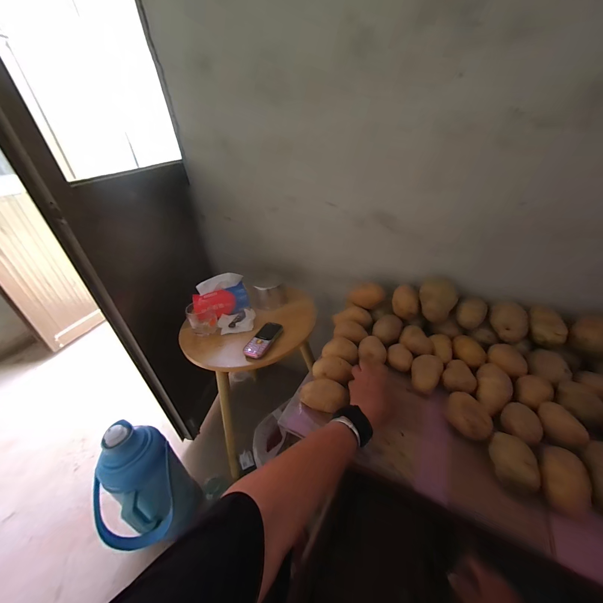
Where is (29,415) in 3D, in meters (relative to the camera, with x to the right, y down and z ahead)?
(-1.234, 0.517, 1.195)

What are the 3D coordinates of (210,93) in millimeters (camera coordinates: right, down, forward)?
(-256, -583, 739)

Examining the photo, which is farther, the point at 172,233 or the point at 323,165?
the point at 172,233

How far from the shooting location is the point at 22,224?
52.49 inches

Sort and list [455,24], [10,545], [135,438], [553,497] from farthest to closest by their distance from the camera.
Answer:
[10,545] → [135,438] → [455,24] → [553,497]

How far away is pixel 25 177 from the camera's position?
1.607 feet

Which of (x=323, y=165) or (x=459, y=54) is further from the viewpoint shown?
(x=323, y=165)

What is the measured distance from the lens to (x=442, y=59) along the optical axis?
1.554ft

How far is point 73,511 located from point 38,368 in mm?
1005

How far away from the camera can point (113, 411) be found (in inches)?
45.40

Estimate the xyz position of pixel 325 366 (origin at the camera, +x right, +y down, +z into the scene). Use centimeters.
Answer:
(5.1, 13.8, 55.5)

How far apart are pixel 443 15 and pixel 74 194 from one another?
2.537ft

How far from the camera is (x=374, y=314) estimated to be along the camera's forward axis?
27.64 inches

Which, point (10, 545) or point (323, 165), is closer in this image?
point (323, 165)

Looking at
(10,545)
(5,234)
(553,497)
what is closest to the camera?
(553,497)

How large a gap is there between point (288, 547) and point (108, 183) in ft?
2.606

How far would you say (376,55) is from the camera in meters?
0.522

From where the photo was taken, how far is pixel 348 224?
751 mm

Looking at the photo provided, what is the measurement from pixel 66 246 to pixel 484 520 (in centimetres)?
89.8

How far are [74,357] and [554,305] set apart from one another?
2.067 meters

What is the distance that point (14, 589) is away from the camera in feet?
2.312

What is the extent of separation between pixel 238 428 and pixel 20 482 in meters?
0.777

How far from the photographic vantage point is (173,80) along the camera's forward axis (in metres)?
0.748
